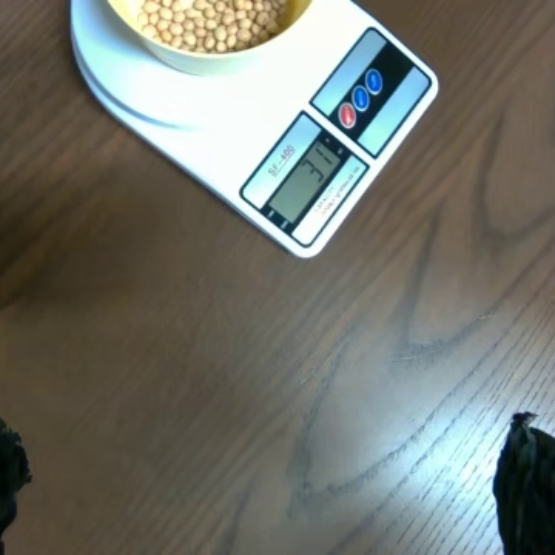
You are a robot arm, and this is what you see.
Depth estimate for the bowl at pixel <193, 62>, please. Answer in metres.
0.260
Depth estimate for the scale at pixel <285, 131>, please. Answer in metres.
0.308
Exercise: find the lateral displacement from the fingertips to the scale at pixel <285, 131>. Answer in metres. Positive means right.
+0.013
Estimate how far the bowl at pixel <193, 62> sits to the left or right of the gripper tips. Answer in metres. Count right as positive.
-0.037
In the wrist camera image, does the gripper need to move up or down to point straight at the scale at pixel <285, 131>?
up
